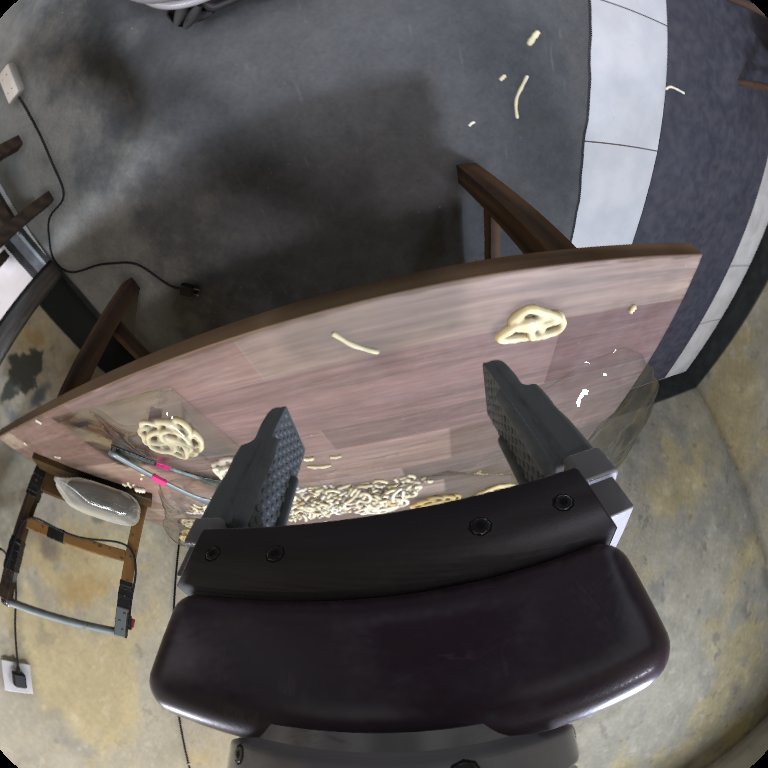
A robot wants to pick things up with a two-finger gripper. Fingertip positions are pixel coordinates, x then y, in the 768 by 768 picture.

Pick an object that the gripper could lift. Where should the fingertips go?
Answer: [[520, 344], [544, 290]]

